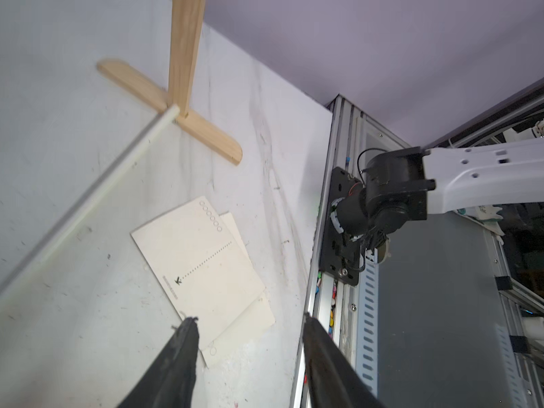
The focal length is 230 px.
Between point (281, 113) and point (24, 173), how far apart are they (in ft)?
1.256

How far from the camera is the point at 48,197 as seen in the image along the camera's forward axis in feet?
0.726

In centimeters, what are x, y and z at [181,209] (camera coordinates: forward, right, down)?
(28.3, -11.6, 0.7)

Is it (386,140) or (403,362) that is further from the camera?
(386,140)

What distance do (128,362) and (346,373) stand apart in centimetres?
23.4

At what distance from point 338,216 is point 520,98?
445mm

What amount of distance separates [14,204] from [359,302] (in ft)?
1.470

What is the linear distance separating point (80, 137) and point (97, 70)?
105mm

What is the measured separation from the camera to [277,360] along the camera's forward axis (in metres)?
0.280

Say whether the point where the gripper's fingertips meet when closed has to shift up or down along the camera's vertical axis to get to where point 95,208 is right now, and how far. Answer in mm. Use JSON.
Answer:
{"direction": "up", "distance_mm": 45}

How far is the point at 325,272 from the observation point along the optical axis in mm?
357

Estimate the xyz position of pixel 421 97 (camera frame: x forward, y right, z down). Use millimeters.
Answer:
(536, 331, -223)

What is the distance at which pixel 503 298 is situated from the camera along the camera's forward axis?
58.6 cm

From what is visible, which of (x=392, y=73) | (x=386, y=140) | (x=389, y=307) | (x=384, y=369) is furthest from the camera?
(x=386, y=140)

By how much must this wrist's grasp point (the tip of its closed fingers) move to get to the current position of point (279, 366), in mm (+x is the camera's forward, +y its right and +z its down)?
(183, 15, 133)

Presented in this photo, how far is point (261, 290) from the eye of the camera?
0.967 feet

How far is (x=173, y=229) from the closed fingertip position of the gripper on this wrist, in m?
0.208

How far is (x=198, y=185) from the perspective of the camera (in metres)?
0.309

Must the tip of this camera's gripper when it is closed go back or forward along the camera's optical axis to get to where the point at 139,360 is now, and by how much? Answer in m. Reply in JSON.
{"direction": "forward", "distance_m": 0.119}

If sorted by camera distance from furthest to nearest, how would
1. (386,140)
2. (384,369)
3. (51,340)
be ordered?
1. (386,140)
2. (384,369)
3. (51,340)

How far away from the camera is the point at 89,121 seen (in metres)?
0.267

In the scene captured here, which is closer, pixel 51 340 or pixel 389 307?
pixel 51 340

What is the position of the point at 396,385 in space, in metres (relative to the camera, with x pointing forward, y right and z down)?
(0.353, 0.180, 0.247)

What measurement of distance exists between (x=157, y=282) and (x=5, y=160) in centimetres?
19.5

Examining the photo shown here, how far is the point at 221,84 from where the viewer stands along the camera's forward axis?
39.9cm

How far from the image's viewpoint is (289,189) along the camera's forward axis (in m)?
0.387

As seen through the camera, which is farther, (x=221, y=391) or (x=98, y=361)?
(x=221, y=391)
